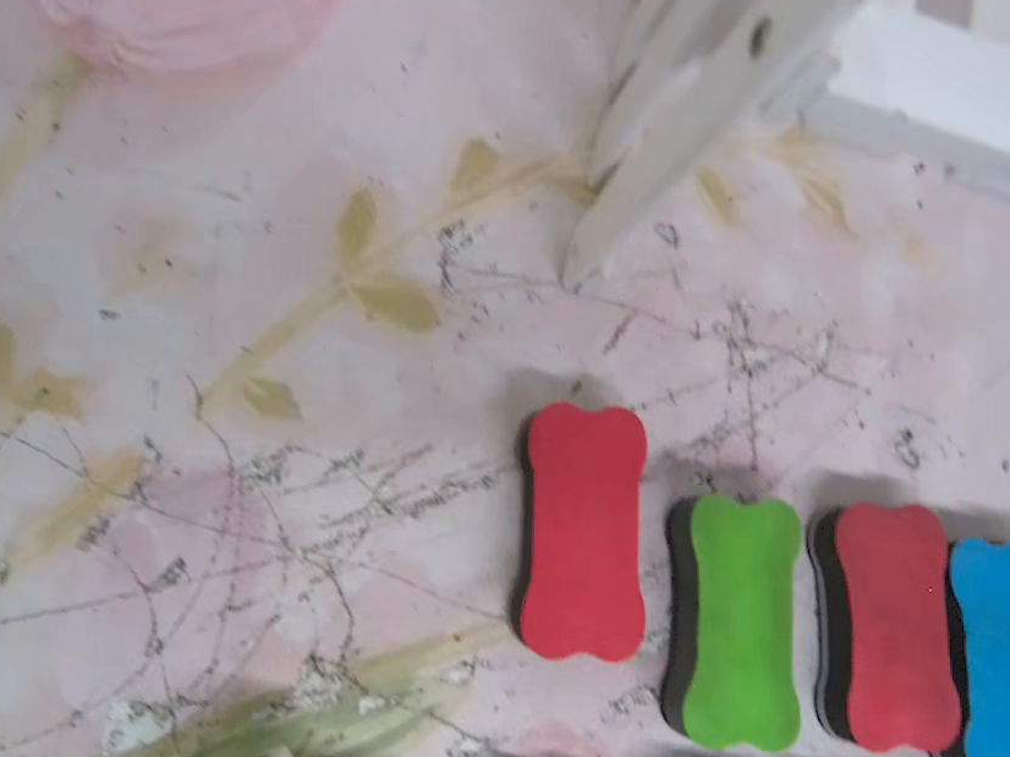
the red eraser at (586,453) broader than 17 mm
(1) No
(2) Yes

(2)

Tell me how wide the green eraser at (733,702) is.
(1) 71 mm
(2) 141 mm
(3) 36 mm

(3)

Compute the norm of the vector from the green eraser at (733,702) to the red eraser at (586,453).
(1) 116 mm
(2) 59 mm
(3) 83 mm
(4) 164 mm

(3)

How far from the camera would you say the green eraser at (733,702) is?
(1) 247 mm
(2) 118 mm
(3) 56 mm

(1)

